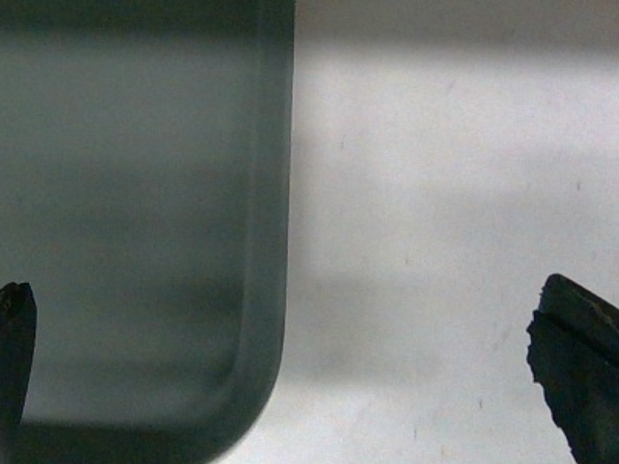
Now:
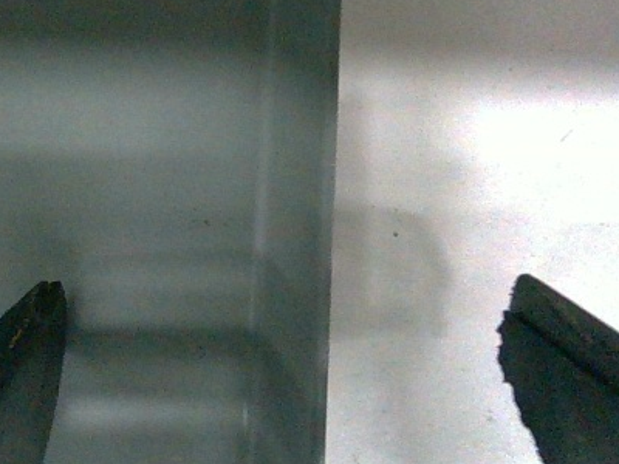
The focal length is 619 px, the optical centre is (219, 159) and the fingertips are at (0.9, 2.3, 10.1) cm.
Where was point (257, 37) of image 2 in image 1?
[250, 35]
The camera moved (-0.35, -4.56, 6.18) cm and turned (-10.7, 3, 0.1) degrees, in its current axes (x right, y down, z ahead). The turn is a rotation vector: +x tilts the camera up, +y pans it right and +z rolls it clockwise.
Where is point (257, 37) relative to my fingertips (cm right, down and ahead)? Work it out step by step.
Match in image 1: (250, 35)
Lens distortion: small
Corrected for the turn = (250, 35) rotated by (10.7, -3, -0.1) degrees = (218, -91)
Parallax in y = -91 - 37 = -128 px
Pixels from centre = -91 - 159 = -250 px
Depth = (focal length · move down - pixels from centre · move ahead) / parallax = (619 · (-4.56) - (-250) · 6.18) / (-128) = (-2822.64 - (-1545)) / (-128) = -1277.64 / (-128) = 10.0 cm
Right of the camera = (x - centre x) · depth / focal length = (257 - 219) · 10.0 / 619 = 0.6 cm
Down from the camera = (y - centre y) · depth / focal length = (37 - 159) · 10.0 / 619 = -2.0 cm
Offset = (right, down, depth) - fingertips = (0.6, -2.0, 10.0) - (0.9, 2.3, 10.1) = (-0.3, -4.3, -0.1) cm
Is that point where the fingertips would close? no
